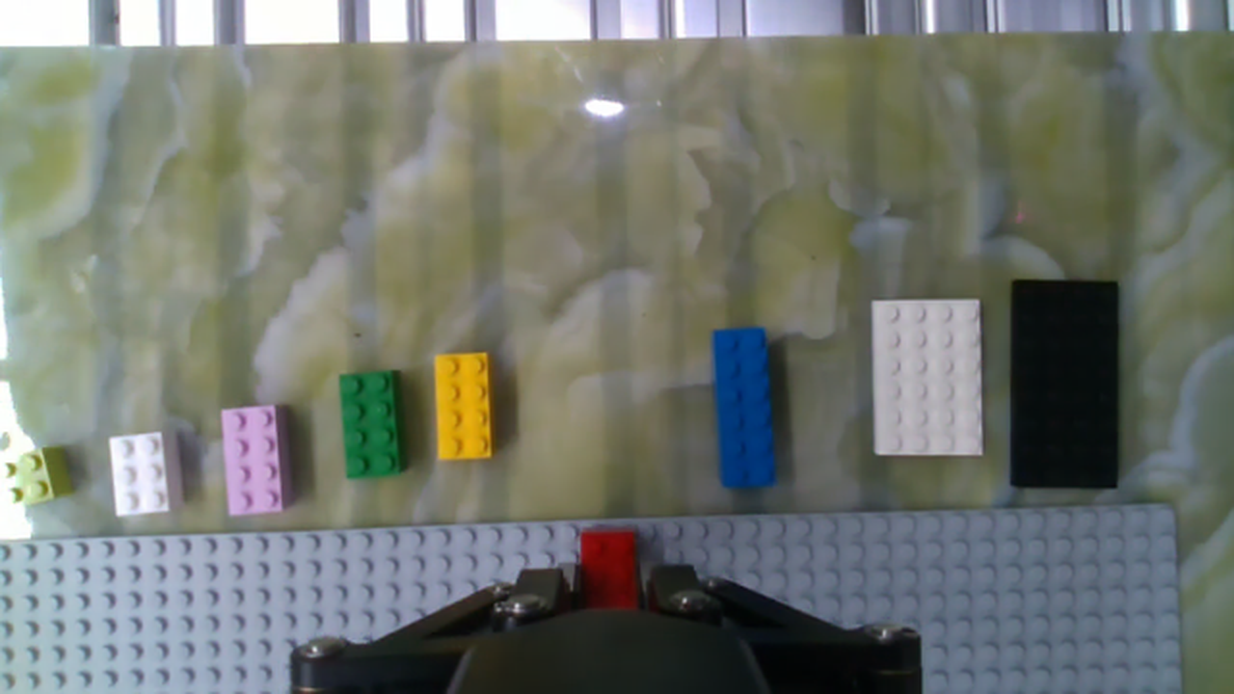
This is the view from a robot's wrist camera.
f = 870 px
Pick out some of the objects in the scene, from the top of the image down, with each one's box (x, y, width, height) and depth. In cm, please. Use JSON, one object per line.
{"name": "black lego brick", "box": [1010, 280, 108, 208], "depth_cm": 26.9}
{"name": "white lego brick", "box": [872, 301, 111, 154], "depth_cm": 26.8}
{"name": "blue lego brick", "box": [713, 328, 62, 160], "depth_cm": 26.3}
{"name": "yellow lego brick", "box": [436, 353, 58, 108], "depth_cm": 26.4}
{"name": "green lego brick", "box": [339, 370, 66, 108], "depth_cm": 26.3}
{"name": "pink lego brick", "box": [222, 405, 69, 112], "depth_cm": 26.3}
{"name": "white lego brick", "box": [110, 432, 73, 85], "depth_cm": 26.3}
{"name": "green lego brick", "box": [2, 447, 71, 58], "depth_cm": 26.3}
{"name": "gray lego baseplate", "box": [0, 505, 1182, 189], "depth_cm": 26.9}

